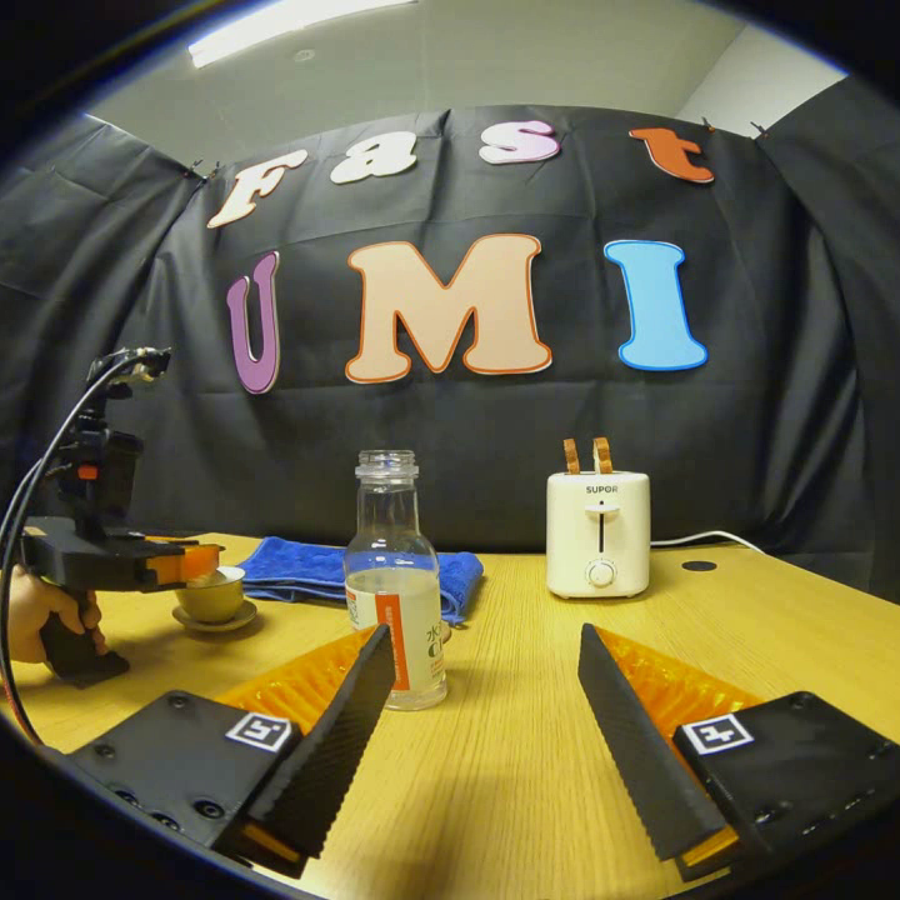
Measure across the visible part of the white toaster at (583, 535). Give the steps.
Physical size ~ 12.5 cm
Endpoints: (546, 535), (649, 535)
Size in pixels = 649 - 546 = 103 px
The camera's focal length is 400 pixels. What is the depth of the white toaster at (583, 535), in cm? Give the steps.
Distance from the camera = focal length * physical size / size in pixels = 400 * 12.5 / 103 = 48.5 cm
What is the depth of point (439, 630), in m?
0.244
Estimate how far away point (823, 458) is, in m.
0.580
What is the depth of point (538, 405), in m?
0.675
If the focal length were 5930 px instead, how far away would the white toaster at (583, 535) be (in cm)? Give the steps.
Distance from the camera = focal length * physical size / size in pixels = 5930 * 12.5 / 103 = 719.7 cm
